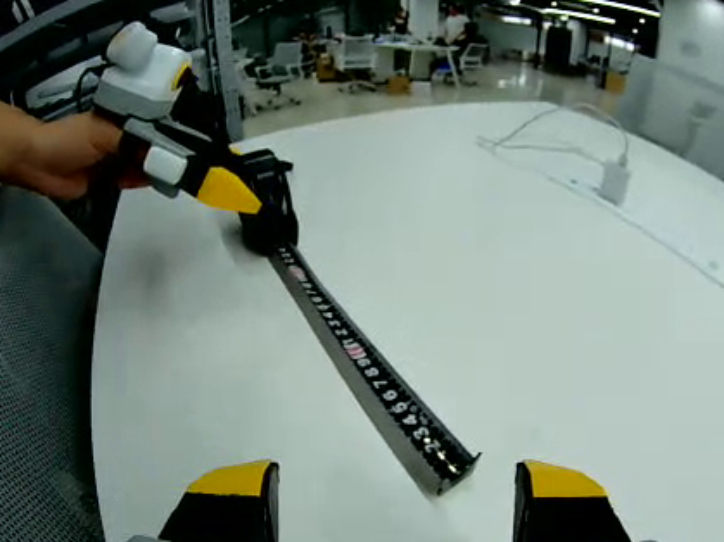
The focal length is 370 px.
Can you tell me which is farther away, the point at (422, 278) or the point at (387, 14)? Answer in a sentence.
The point at (387, 14) is more distant.
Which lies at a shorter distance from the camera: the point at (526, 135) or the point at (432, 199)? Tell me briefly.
Looks like the point at (432, 199).
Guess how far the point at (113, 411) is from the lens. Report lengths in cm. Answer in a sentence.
The camera is 19.5 centimeters from the point at (113, 411).
